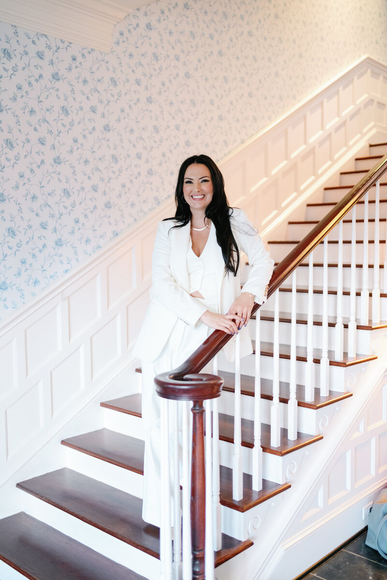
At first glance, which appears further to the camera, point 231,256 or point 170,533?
point 231,256

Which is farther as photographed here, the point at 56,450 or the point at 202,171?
the point at 56,450

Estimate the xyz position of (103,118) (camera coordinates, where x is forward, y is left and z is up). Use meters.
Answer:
(3.06, 0.54, 1.04)

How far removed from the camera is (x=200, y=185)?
2.08 meters

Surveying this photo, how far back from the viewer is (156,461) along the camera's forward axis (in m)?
2.09

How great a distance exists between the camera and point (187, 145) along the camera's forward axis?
3557mm

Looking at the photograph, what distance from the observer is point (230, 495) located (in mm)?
2137

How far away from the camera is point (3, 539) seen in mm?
2402

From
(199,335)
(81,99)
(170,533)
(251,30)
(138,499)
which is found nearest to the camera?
(170,533)

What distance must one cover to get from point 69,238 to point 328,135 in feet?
9.13

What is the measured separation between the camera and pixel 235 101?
388cm

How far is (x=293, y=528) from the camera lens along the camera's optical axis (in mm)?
2383

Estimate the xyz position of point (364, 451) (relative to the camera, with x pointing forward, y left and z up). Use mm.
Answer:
(2904, -982, -929)

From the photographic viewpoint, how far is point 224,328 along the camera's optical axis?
1913 mm

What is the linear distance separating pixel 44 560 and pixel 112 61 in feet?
9.00

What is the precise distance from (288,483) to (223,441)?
13.7 inches

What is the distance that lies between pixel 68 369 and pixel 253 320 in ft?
4.03

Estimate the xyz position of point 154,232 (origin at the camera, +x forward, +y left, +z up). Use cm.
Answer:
(337, 26, 39)

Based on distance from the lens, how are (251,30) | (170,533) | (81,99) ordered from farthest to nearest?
(251,30) > (81,99) > (170,533)

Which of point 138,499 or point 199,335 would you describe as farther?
point 138,499

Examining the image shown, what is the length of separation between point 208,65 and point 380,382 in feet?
8.19

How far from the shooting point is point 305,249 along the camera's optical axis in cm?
234

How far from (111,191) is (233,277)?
51.6 inches
